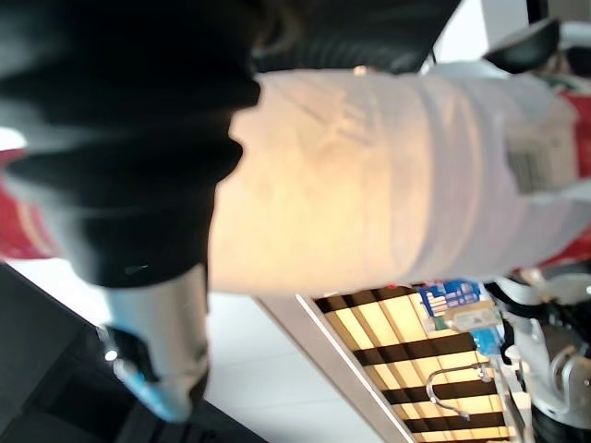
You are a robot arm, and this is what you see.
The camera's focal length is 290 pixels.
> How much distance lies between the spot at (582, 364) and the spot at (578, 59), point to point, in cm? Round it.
20 centimetres
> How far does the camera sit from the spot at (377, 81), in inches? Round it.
4 inches
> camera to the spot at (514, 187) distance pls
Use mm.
92 millimetres
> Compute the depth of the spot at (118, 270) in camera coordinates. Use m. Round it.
0.06 metres
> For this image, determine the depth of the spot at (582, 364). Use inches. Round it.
8 inches
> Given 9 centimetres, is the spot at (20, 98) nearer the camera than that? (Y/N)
Y
